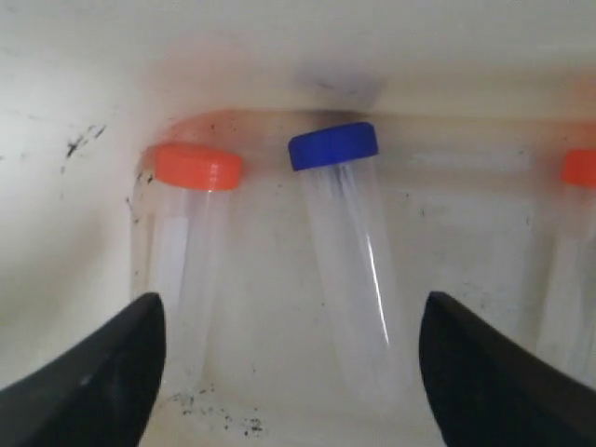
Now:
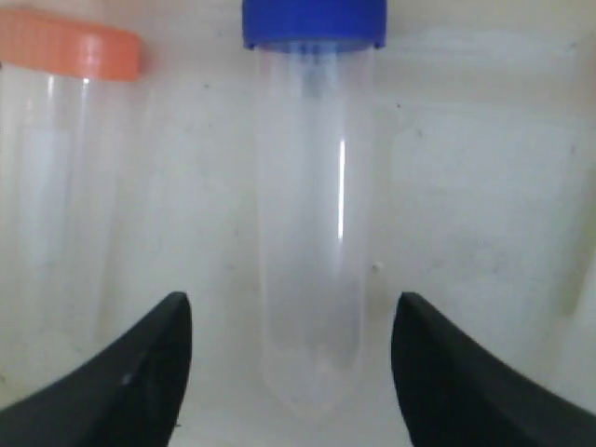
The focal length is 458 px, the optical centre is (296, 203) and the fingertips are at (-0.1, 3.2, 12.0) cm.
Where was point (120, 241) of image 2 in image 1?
[225, 293]
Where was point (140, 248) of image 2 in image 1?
[237, 296]
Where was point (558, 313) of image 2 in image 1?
[529, 334]
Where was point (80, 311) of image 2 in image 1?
[193, 342]
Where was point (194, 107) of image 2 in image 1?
[271, 200]
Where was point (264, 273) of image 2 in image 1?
[327, 310]
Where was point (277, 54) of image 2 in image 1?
[316, 173]
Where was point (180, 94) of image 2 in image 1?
[262, 192]
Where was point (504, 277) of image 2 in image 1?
[488, 310]
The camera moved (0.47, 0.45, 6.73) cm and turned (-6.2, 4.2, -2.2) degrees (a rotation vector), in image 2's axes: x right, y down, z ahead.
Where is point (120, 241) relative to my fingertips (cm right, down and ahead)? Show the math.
Match in image 1: (225, 293)
Lens distortion: small
Corrected for the turn = (225, 293) rotated by (6.2, -4.2, 2.2) degrees = (189, 240)
Shift in x = 189 - 120 = 69 px
Pixels from centre = 189 - 296 = -107 px
Depth = (focal length * move right - pixels from centre * move ahead) / shift = (458 * 0.47 - (-107) * 6.73) / 69 = (215.26 - (-720.11)) / 69 = 935.37 / 69 = 13.6 cm
Right of the camera = (x - centre x) * depth / focal length = (120 - 296) * 13.6 / 458 = -5.2 cm
Down from the camera = (y - centre y) * depth / focal length = (241 - 203) * 13.6 / 458 = 1.1 cm
Offset = (right, down, depth) - fingertips = (-5.2, 1.1, 13.6) - (-0.1, 3.2, 12.0) = (-5.1, -2.1, 1.6) cm
Between the fingers? no
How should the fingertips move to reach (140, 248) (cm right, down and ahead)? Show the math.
Match in image 1: (237, 296)
Lens distortion: small
Corrected for the turn = (237, 296) rotated by (6.2, -4.2, 2.2) degrees = (201, 243)
Shift in x = 201 - 140 = 61 px
Pixels from centre = 201 - 296 = -95 px
Depth = (focal length * move right - pixels from centre * move ahead) / shift = (458 * 0.47 - (-95) * 6.73) / 61 = (215.26 - (-639.35)) / 61 = 854.61 / 61 = 14.0 cm
Right of the camera = (x - centre x) * depth / focal length = (140 - 296) * 14.0 / 458 = -4.8 cm
Down from the camera = (y - centre y) * depth / focal length = (248 - 203) * 14.0 / 458 = 1.4 cm
Offset = (right, down, depth) - fingertips = (-4.8, 1.4, 14.0) - (-0.1, 3.2, 12.0) = (-4.7, -1.8, 2.0) cm
Between the fingers? no
